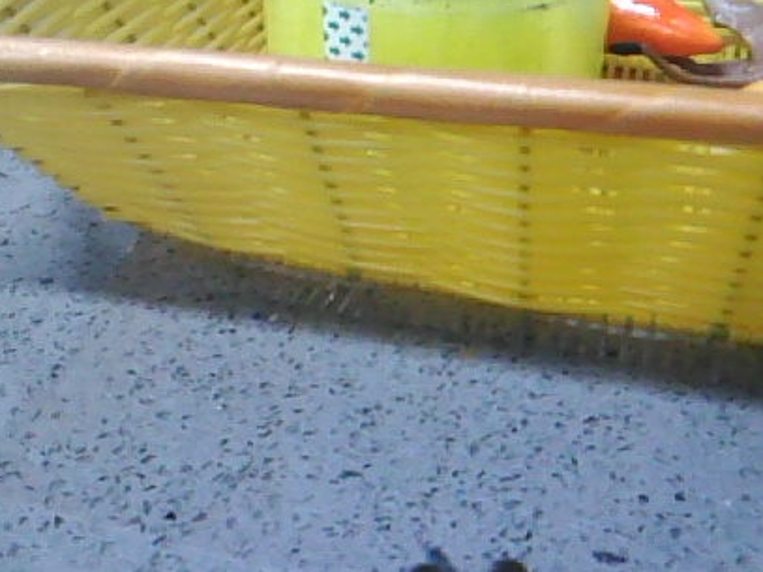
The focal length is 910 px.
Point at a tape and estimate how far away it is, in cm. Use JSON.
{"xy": [448, 8], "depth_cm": 25.1}
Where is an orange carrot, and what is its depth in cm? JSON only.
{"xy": [649, 17], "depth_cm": 33.9}
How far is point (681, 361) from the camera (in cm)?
22.4
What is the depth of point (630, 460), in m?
0.197
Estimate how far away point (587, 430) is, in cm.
20.4
